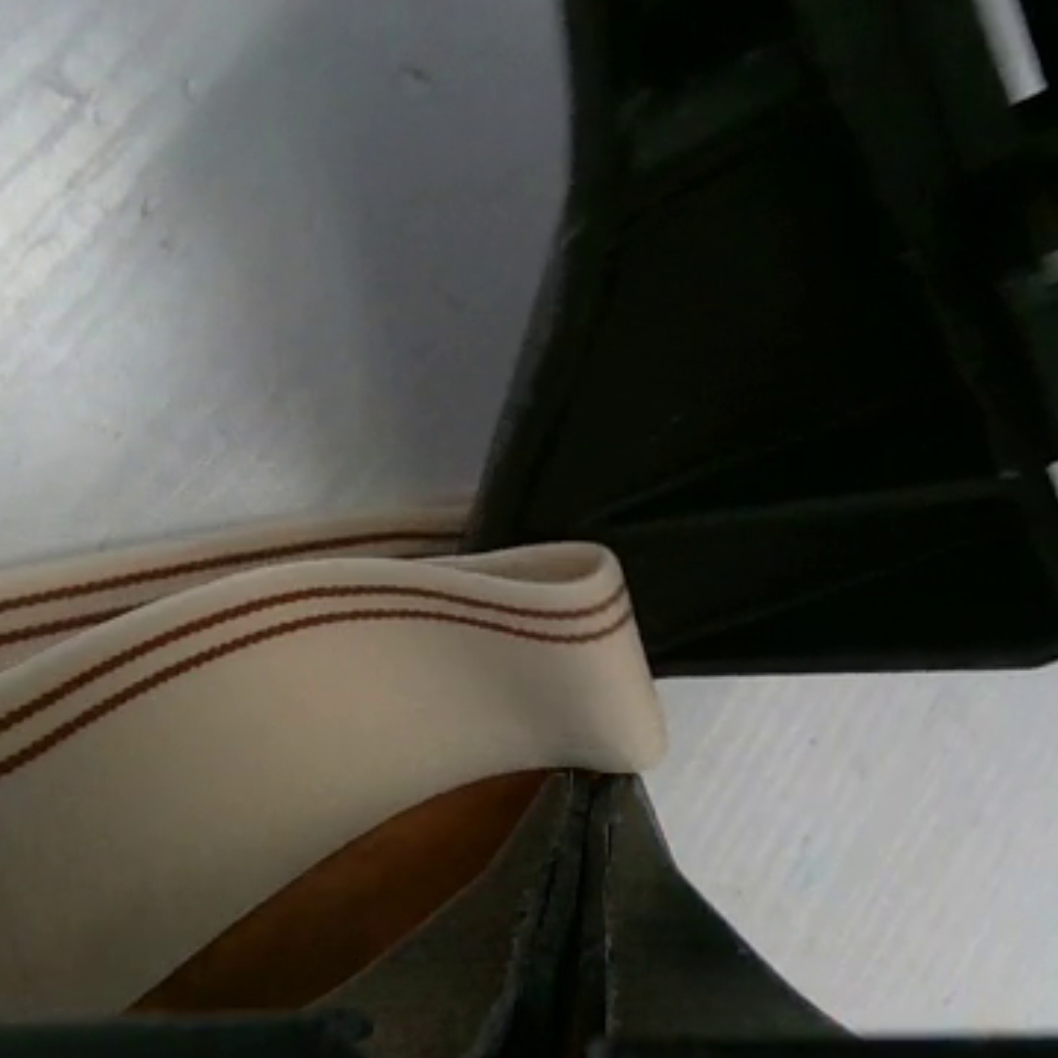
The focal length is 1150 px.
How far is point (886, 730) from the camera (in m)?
0.199
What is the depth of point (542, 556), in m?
0.130
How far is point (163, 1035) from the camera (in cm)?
3.4
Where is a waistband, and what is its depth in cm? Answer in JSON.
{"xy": [148, 706], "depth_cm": 13.0}
